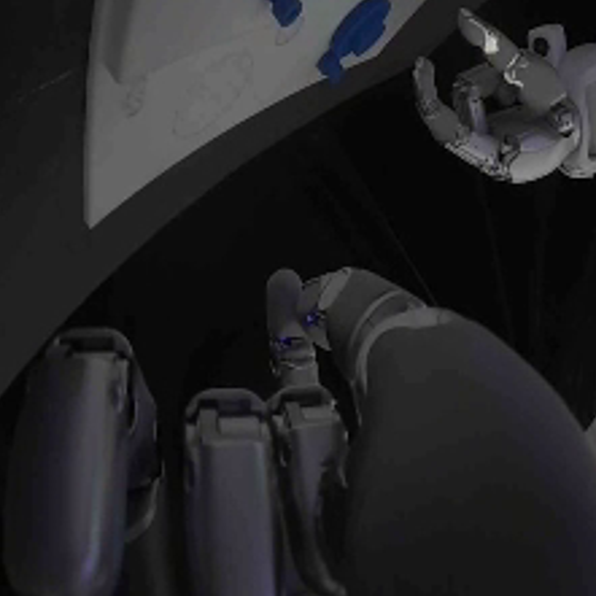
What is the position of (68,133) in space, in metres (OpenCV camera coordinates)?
(-0.107, -0.063, 0.151)

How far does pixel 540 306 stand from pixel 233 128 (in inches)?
37.91

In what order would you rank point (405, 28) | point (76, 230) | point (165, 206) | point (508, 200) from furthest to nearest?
point (508, 200) → point (405, 28) → point (165, 206) → point (76, 230)

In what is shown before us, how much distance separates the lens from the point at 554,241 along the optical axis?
82.1 cm

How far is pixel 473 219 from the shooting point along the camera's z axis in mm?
822

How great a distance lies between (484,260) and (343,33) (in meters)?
0.739

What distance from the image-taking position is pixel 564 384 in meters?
1.023

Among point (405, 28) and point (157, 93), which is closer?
point (157, 93)

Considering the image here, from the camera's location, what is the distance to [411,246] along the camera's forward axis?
83.0 centimetres

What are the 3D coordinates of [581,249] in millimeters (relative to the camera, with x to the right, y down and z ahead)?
(796, -142, 833)

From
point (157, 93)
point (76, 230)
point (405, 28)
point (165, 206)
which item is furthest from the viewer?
point (405, 28)

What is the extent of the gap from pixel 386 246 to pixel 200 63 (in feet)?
2.253

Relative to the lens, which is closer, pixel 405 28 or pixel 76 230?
pixel 76 230

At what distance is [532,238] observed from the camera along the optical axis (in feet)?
2.685

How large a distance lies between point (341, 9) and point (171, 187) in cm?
17.8

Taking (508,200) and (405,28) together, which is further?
(508,200)

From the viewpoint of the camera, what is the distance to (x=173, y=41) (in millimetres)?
128

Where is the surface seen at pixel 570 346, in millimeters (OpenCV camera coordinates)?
(889, 103, 966)

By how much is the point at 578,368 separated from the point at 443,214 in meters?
0.748

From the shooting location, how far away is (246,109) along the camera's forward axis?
281 millimetres

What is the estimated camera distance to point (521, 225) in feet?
2.652

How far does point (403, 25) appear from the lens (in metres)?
0.411

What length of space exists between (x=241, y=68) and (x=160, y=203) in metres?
0.133
